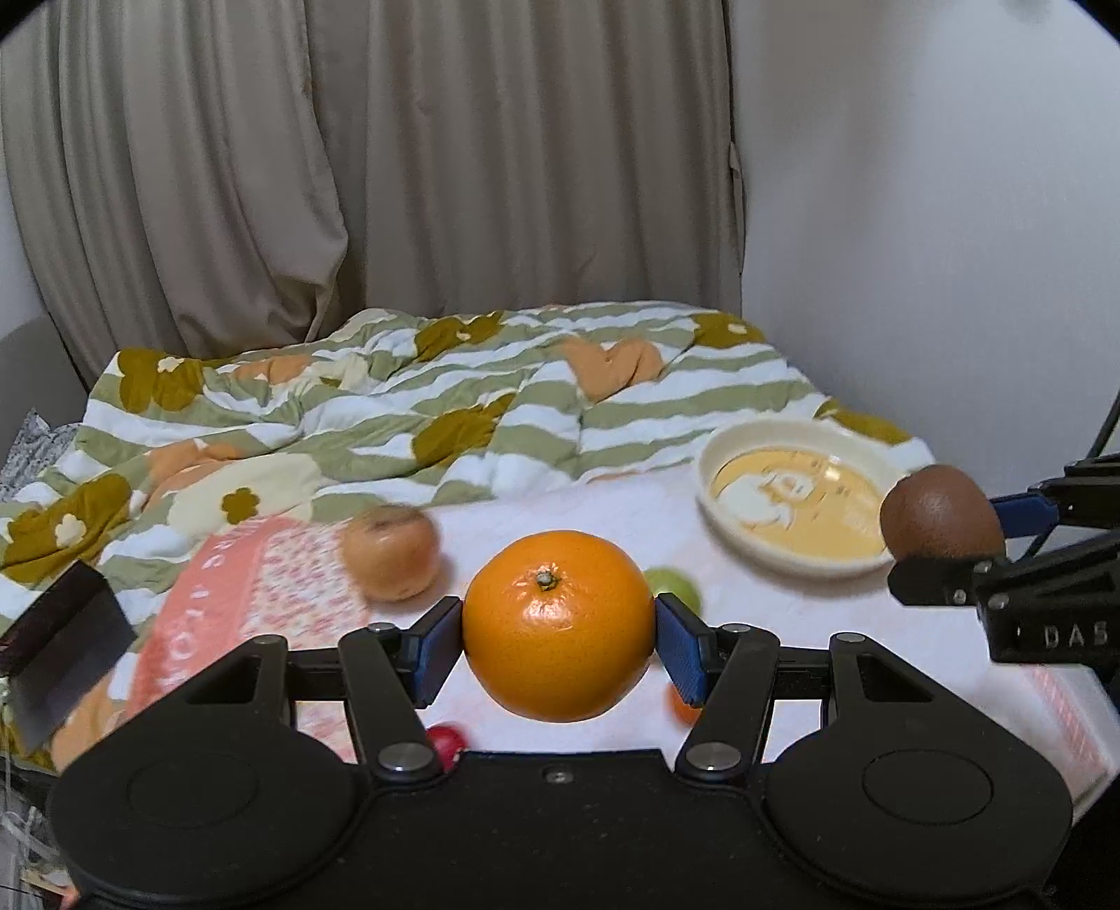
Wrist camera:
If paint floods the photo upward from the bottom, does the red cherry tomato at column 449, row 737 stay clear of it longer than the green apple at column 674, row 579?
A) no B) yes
A)
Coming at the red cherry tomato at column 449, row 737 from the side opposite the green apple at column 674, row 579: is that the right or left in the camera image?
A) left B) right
A)
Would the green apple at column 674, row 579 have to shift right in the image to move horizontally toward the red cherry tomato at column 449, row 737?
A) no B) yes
A)
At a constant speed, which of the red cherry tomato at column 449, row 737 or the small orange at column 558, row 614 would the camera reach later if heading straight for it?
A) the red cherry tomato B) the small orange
A)
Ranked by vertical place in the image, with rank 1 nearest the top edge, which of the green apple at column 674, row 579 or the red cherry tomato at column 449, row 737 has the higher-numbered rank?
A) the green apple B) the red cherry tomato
B)
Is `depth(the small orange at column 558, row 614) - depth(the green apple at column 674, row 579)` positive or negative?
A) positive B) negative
B)
